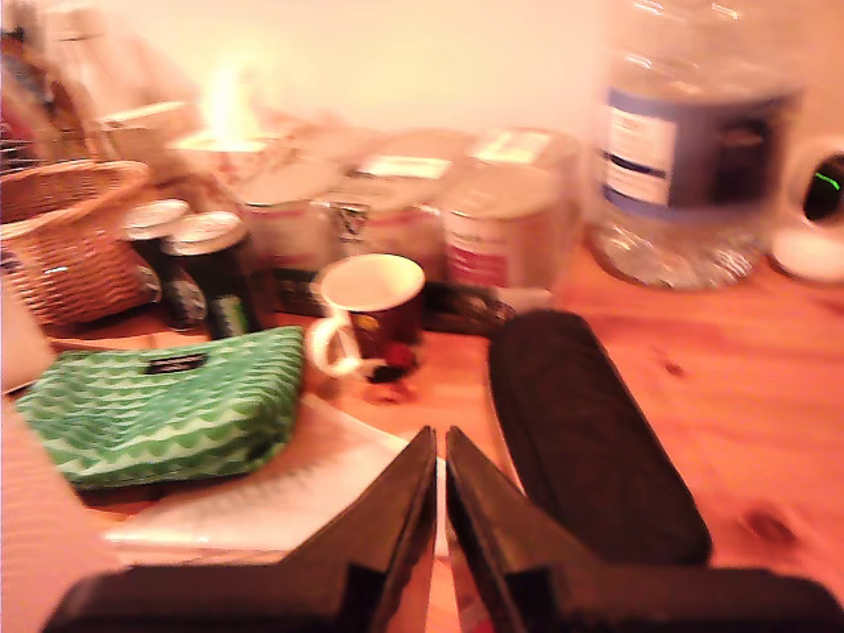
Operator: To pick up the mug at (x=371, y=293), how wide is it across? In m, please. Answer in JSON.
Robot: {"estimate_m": 0.073}
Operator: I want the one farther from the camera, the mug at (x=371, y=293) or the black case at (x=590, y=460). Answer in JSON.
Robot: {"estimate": "mug"}
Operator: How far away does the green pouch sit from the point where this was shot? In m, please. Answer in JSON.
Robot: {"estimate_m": 0.404}
